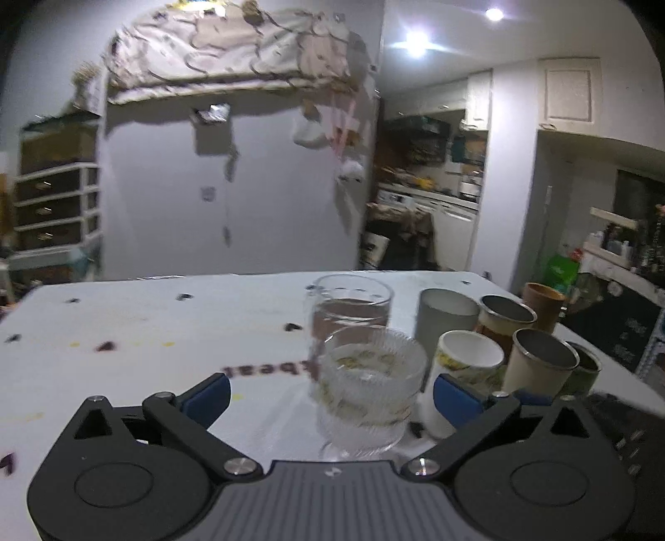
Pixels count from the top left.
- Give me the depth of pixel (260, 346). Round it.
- 42 centimeters
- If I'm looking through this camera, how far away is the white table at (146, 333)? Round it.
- 41 centimeters
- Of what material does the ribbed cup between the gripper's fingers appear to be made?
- The ribbed cup appears to be made of clear glass or transparent plastic.
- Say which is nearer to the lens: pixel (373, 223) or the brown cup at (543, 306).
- The brown cup at (543, 306)
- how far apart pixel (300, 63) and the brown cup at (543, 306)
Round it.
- 118 centimeters
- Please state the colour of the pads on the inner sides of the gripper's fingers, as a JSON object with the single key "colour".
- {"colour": "blue"}
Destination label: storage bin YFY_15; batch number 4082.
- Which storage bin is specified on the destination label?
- Storage bin YFY_15.
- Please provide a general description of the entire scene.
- A robotic gripper is positioned at a white table on which several cups stand, some of them transparent and others opaque. Behind the table are a pale wall, a set of drawers on the left and a kitchen area with cabinets. Ceiling lights illuminate the room from above.
